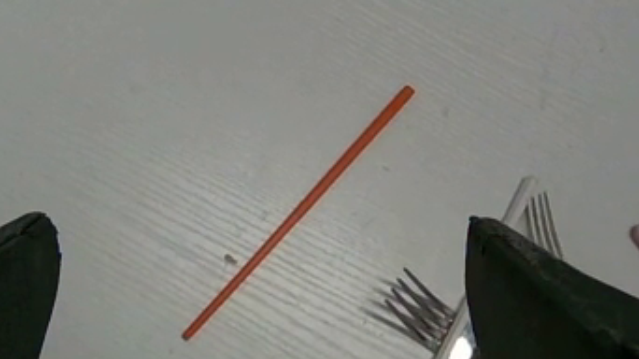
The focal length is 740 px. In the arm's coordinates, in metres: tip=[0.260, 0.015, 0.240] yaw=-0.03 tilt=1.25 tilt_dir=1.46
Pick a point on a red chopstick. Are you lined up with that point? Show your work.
Red chopstick: pixel (400, 100)
Spot straight below the gripper: (173, 344)
Error right in the picture ≈ 0.121 m
Error up in the picture ≈ 0.139 m
Picture right, in the arm's axes = (cos(yaw), sin(yaw)) = (cos(-0.03), sin(-0.03)) = (1.000, -0.030)
Picture up, in the arm's axes = (-sin(yaw), cos(yaw)) = (0.030, 1.000)
Move = error right × picture right + error up × picture up = 0.121 × (1.000, -0.030) + 0.139 × (0.030, 1.000) = (0.125, 0.135) m
Target = tip + move = (0.260, 0.015) + (0.125, 0.135) = (0.385, 0.150) m
Distance to move = √(0.125² + 0.135²) = 0.184 m
Lined up (within 0.02 m)? 0.184 ≥ 0.02, so no
